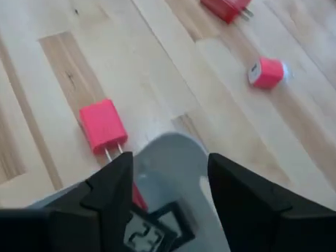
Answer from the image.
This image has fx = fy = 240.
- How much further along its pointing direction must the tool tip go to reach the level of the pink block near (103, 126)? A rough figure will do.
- 10 centimeters
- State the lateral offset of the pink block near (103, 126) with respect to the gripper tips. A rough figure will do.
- Left 5 centimeters
